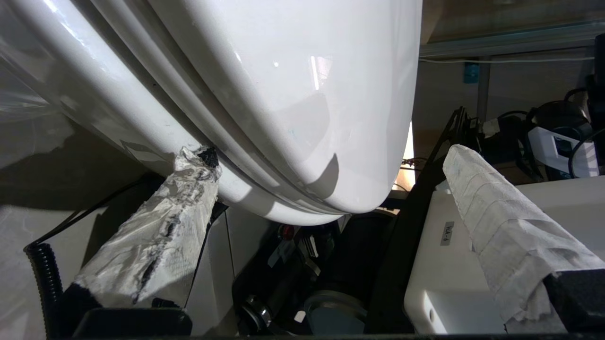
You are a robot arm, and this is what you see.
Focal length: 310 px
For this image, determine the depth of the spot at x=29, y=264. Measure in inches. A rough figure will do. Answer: 17 in
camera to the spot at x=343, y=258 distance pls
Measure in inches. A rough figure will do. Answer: 18 in
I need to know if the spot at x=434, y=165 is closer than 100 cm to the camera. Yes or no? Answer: yes
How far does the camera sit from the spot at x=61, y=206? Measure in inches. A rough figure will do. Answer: 18 in
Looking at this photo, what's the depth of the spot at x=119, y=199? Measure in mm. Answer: 510 mm
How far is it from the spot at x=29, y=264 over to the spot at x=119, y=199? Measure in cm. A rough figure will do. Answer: 14 cm
